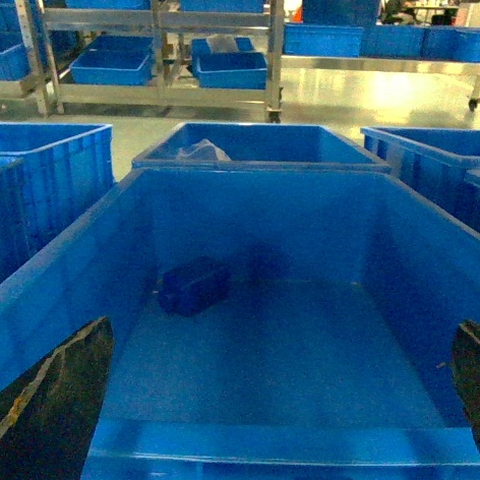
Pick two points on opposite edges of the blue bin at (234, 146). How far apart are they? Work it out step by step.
Physical size ≈ 34.2 cm
Edges: (157, 145), (362, 148)
Size in pixels = √((362 - 157)² + (148 - 145)²) = 205 px
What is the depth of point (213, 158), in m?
0.736
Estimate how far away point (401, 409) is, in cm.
36.7
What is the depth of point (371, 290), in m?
0.531
